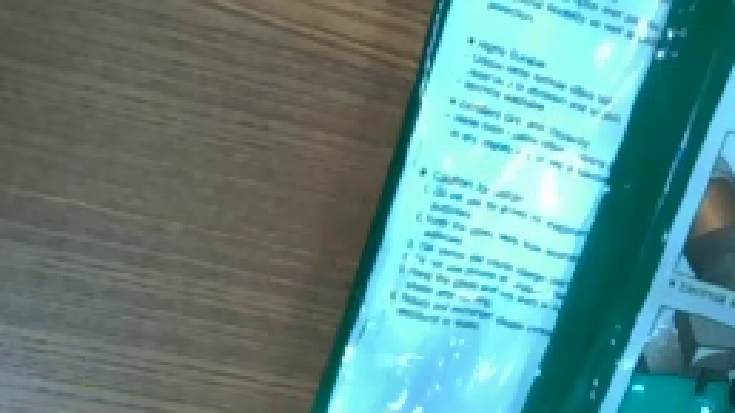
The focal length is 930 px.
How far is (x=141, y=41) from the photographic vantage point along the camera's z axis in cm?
23.3

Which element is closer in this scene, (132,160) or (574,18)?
(574,18)

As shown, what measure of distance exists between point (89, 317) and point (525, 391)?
0.375 ft

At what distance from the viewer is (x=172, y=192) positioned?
0.241 metres

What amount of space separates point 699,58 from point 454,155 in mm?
65

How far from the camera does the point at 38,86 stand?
0.234 metres

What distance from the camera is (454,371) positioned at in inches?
9.40

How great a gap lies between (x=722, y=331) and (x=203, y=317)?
136 millimetres

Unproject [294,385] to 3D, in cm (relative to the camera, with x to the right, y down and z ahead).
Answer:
(-1.9, 4.8, 25.4)

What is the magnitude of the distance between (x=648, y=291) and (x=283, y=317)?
9.5cm

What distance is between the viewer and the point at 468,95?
0.224 metres

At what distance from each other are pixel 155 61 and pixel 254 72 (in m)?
0.024

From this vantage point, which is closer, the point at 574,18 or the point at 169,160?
the point at 574,18

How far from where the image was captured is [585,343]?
237 millimetres

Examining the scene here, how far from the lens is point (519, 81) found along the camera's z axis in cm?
22.2

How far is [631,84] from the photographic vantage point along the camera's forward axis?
22.2 centimetres

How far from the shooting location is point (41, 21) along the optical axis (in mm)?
231

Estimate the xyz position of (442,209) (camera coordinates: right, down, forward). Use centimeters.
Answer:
(1.9, 0.1, 22.9)

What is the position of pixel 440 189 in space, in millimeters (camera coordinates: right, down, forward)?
(18, -4, 228)

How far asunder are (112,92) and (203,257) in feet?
0.156
